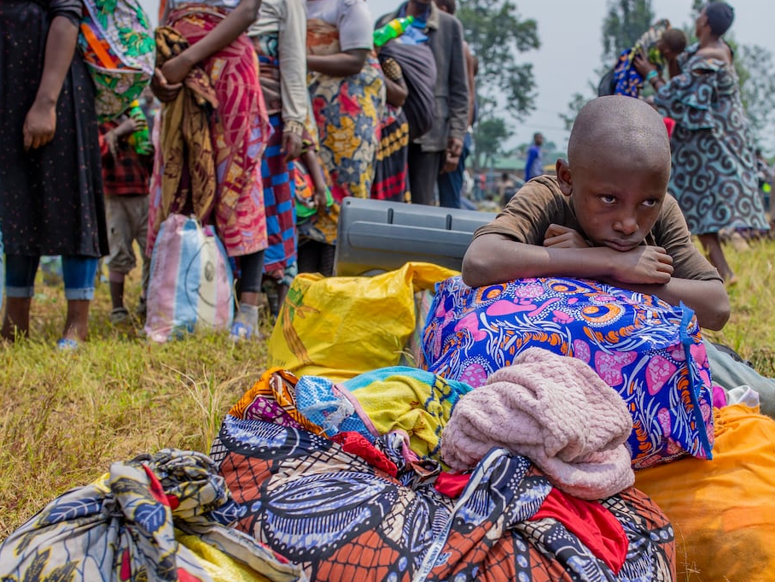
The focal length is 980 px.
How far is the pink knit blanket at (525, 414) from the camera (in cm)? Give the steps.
Edge pixels: (444, 429), (632, 427)
True span: about 36.1 cm
Span in the image = sqrt((632 - 444)^2 + (429 - 427)^2) = 188 px
Depth = focal length * true span / span in the image = 980 * 36.1 / 188 = 188.2 cm
